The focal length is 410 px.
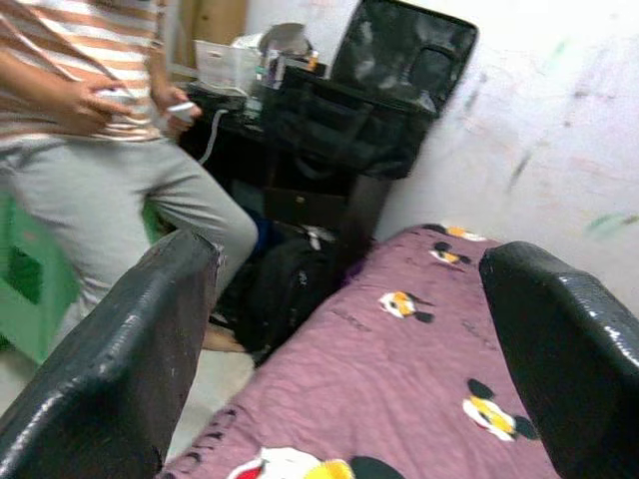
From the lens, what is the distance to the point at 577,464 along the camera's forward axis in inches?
2.71

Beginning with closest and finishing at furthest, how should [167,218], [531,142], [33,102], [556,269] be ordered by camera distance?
[556,269]
[33,102]
[167,218]
[531,142]

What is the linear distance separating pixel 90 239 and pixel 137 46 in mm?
436

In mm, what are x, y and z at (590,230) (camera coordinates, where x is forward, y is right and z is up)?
(1233, 829, 18)

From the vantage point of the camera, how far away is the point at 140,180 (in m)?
0.86

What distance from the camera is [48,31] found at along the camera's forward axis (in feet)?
2.33

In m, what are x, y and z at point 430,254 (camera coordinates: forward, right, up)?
(1.223, 0.338, -0.057)

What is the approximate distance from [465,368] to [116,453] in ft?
2.65

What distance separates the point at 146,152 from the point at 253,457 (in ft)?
2.23

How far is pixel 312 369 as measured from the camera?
0.67 meters

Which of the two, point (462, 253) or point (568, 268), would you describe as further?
point (462, 253)

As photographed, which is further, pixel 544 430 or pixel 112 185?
pixel 112 185

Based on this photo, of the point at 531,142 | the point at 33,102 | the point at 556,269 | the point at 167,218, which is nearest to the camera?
the point at 556,269

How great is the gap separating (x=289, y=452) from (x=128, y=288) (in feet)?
1.67

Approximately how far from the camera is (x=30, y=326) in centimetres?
93.1

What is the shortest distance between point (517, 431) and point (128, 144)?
0.91 meters

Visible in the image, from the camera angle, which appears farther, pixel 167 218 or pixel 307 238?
pixel 307 238

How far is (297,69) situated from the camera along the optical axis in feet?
3.81

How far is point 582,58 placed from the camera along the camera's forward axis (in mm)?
1153

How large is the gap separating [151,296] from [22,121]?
87.4 cm

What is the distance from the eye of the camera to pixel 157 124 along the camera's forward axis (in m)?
0.95

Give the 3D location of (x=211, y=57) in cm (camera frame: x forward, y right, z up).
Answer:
(141.0, -37.1, 62.0)

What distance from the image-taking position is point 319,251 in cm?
126.0
